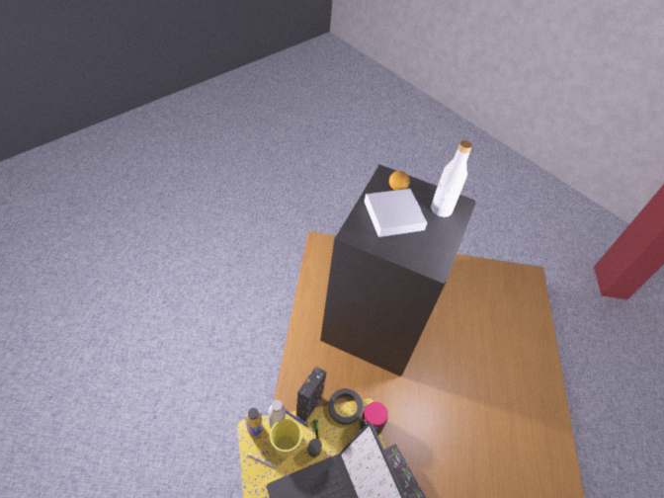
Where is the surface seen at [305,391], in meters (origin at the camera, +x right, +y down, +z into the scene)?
(-0.073, 0.402, 1.395)

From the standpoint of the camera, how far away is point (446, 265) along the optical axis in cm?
125.2

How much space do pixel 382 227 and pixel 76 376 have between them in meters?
1.799

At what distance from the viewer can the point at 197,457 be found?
7.046 feet

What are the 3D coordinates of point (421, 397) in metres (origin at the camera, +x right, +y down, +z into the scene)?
(0.295, 0.489, 1.615)

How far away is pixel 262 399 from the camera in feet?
7.632

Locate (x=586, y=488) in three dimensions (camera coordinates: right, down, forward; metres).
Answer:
(1.147, 1.081, 2.189)

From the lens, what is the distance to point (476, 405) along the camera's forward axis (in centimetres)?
161.3

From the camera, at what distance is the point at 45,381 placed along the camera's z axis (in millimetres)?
2300

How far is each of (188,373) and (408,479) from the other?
4.397ft

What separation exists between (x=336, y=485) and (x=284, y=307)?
130.5cm

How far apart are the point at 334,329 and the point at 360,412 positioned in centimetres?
27.0

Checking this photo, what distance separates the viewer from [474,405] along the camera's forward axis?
1613 millimetres

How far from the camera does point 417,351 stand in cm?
171.9

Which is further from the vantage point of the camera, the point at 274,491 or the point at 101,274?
the point at 101,274

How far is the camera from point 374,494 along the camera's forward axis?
1.329m

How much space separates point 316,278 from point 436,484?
0.810 metres

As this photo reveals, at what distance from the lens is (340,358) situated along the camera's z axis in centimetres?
168.0

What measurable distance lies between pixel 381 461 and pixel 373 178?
776 millimetres
